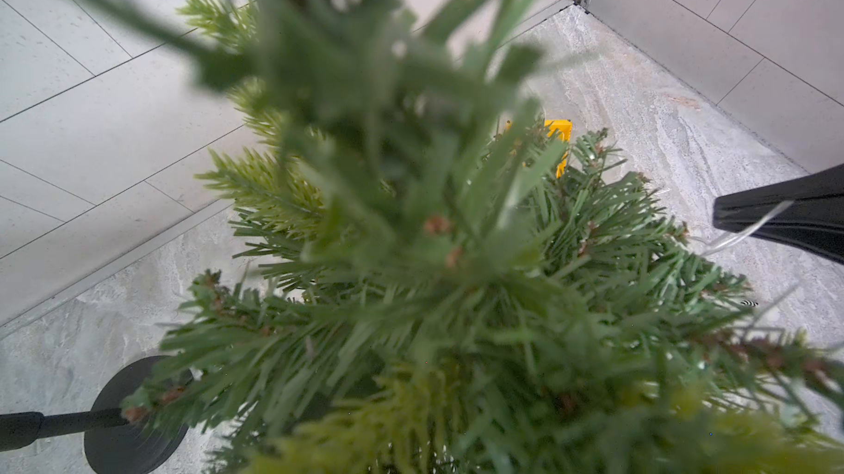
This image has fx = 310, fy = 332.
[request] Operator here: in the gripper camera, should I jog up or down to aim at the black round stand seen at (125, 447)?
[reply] down
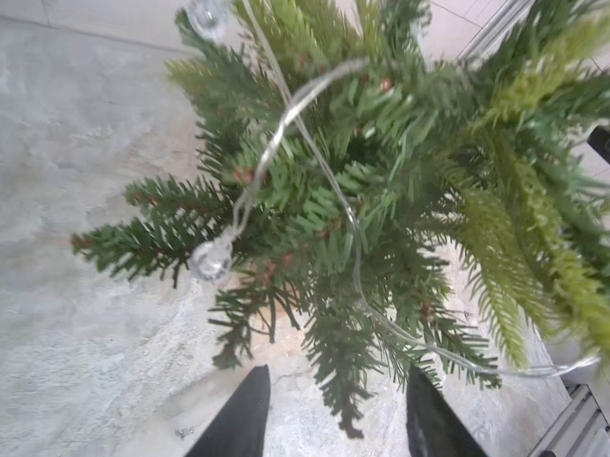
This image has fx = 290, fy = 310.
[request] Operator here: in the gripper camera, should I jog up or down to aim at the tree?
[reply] up
